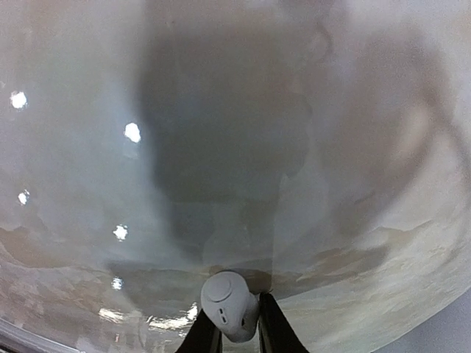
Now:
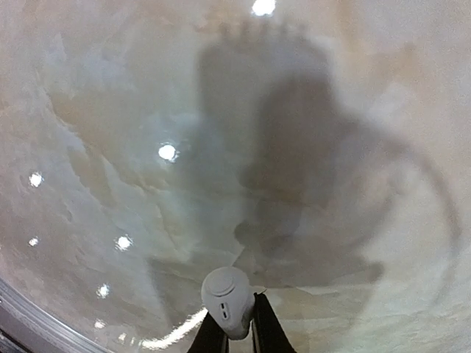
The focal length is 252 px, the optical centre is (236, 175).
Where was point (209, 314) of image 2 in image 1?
on the gripper
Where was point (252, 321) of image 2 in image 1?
on the gripper
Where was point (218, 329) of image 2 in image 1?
on the gripper
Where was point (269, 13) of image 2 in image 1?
out of view
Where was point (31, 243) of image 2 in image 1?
out of view
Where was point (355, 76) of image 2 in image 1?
out of view
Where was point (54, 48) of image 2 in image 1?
out of view
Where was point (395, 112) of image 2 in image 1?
out of view
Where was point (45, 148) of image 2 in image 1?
out of view
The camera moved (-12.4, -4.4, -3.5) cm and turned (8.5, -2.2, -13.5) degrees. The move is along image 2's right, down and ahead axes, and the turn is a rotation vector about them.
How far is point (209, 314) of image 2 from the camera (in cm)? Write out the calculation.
Same point in image 1: it moves with the camera, so can't triangulate
Depth by eye ≈ 7.6 cm
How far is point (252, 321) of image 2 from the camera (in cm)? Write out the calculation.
Same point in image 1: it moves with the camera, so can't triangulate
Depth by eye ≈ 8.5 cm
